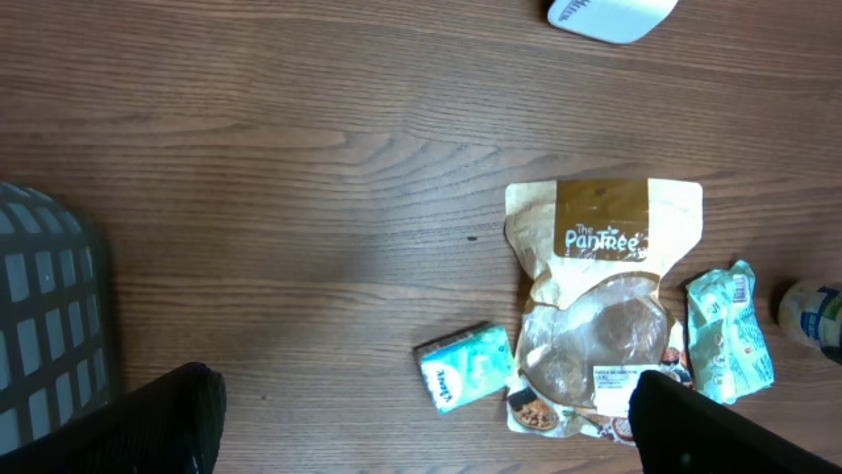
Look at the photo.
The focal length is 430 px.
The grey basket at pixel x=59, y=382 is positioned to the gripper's left.
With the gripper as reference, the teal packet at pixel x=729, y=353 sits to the right.
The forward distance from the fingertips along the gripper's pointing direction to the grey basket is four inches.
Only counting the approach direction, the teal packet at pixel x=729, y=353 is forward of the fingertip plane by nine inches.
